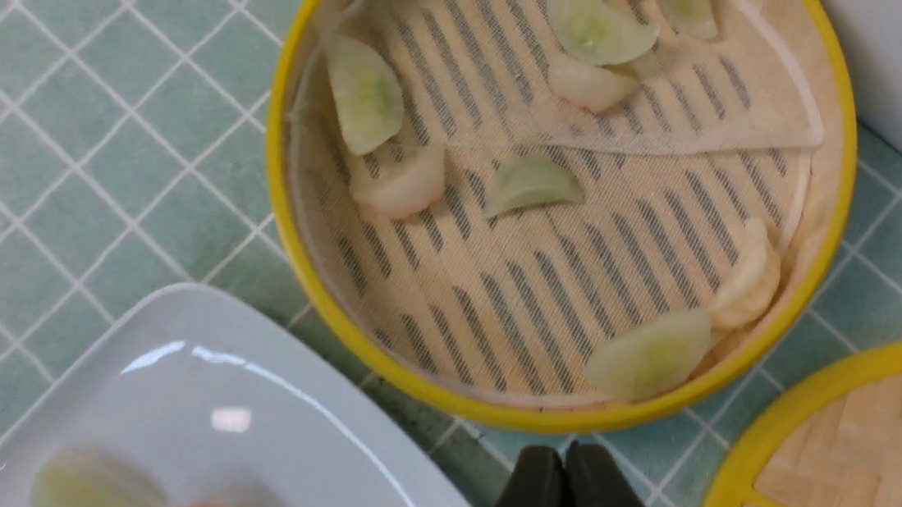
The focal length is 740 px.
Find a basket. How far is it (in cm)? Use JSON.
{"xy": [472, 302], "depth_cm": 35.4}
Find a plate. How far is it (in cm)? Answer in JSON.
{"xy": [199, 392], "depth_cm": 36.6}
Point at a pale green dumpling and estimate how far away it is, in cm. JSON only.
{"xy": [96, 499], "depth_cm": 34.9}
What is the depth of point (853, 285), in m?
0.389
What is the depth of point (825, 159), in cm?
34.3
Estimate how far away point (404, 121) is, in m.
0.360
